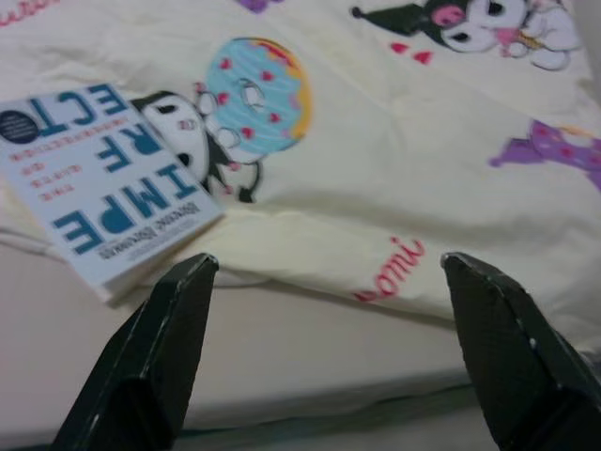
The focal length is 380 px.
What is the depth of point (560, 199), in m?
0.35
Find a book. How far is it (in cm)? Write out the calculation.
Location: (114, 197)
Endpoints: (33, 96), (160, 256)
Size in pixels = √((160 − 33)² + (256 − 96)²) = 204 px
True size ≈ 19.4 cm
Distance from the camera = focal length × true size / size in pixels = 380 × 19.4 / 204 = 36.1 cm
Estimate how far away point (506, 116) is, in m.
0.40
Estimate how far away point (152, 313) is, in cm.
7.6
